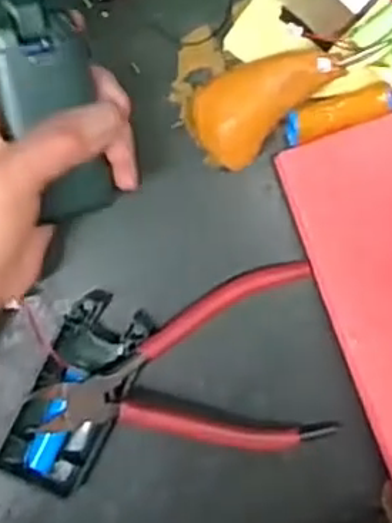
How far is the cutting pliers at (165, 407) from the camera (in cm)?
39.2
